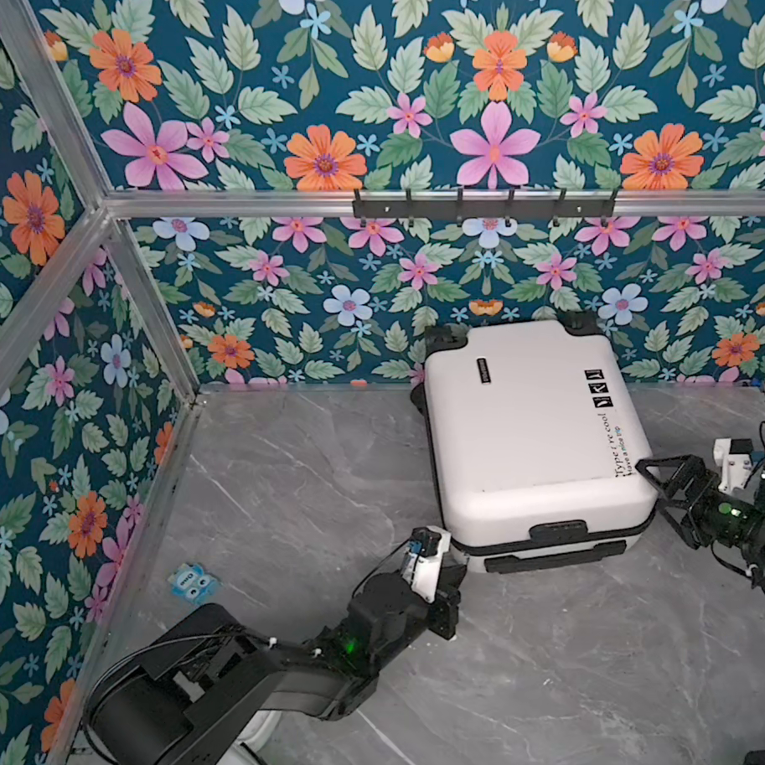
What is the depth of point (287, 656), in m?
0.559
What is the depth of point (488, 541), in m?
0.860
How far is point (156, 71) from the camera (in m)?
0.807
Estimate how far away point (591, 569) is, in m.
0.971
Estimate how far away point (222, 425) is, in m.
1.180
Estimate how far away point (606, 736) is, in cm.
82.1
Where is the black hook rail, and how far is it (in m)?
(407, 205), 0.937 m
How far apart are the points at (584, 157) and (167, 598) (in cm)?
91.6
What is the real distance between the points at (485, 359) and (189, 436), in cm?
60.9
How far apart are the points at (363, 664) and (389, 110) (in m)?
0.728
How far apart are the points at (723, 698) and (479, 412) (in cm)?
52.5
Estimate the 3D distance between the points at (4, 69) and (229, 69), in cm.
27.1
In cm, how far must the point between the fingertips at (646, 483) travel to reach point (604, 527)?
8.7
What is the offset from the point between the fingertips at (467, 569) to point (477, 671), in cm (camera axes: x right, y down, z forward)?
1.4, 14.6, 0.2
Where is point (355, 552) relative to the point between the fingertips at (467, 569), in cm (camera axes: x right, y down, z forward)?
-17.7, -0.3, 11.8
